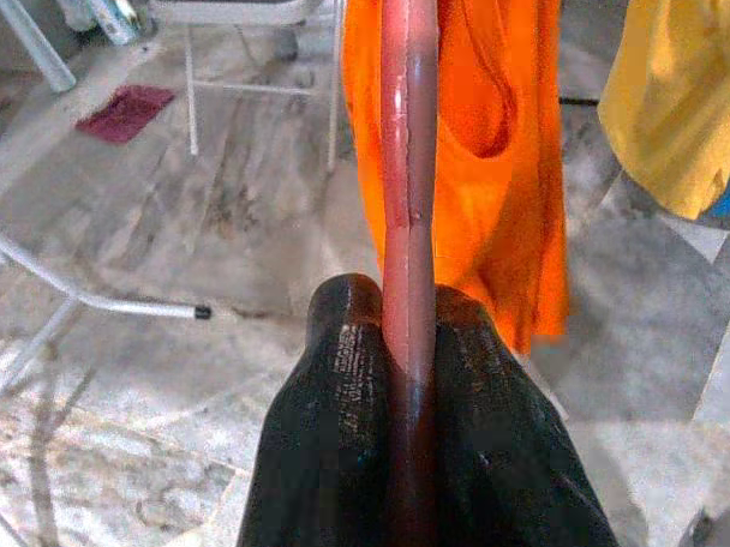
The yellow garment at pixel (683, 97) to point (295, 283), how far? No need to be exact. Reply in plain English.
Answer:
The yellow garment at pixel (683, 97) and point (295, 283) sit about 794 millimeters from each other.
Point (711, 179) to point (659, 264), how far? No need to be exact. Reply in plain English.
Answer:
Point (711, 179) and point (659, 264) sit about 213 millimeters from each other.
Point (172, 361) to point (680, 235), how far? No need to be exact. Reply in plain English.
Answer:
Point (172, 361) and point (680, 235) sit about 1084 millimeters from each other.
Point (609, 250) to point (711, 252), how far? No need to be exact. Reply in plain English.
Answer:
Point (609, 250) and point (711, 252) sit about 195 millimeters from each other.
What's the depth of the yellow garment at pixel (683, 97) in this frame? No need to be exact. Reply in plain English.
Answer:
The depth of the yellow garment at pixel (683, 97) is 853 millimeters.
